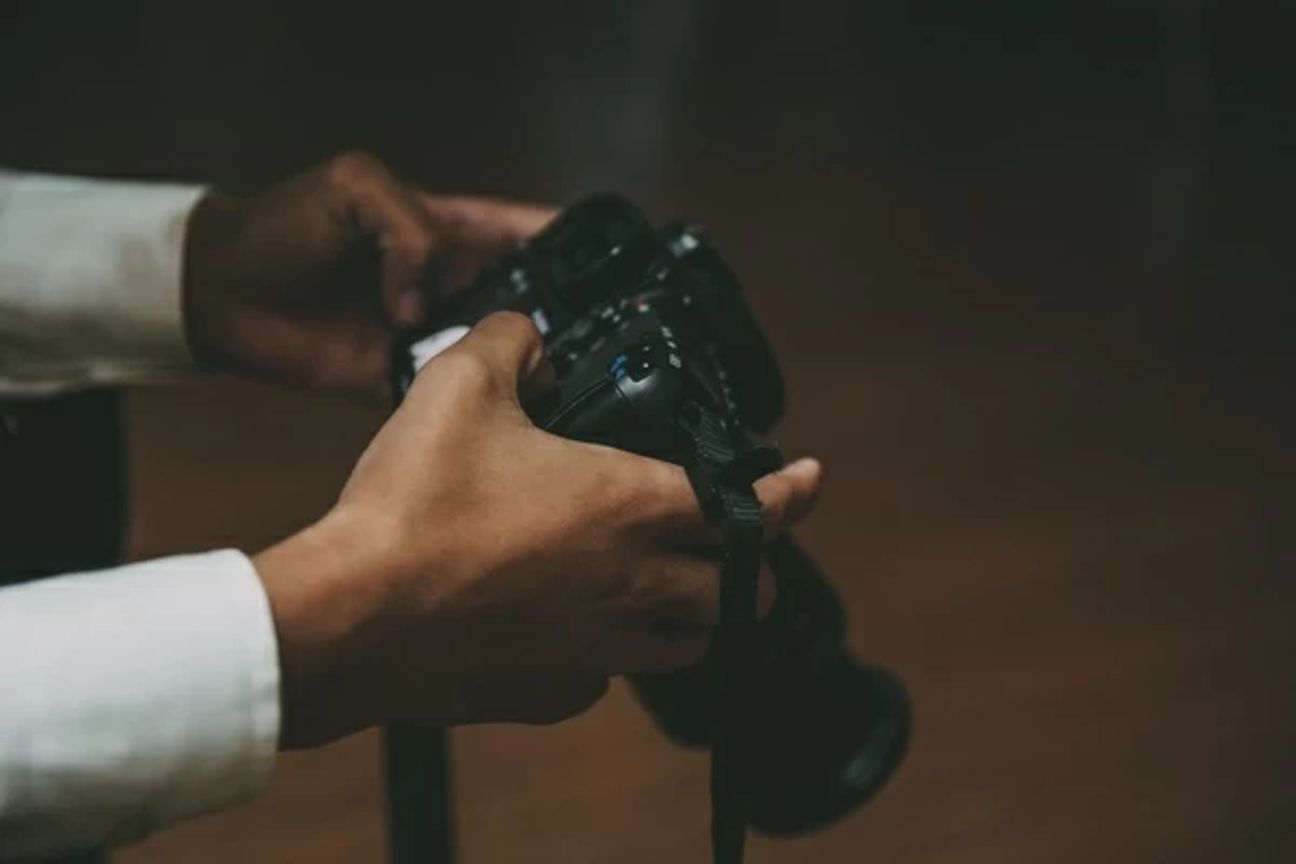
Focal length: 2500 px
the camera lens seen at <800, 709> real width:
85 millimeters.
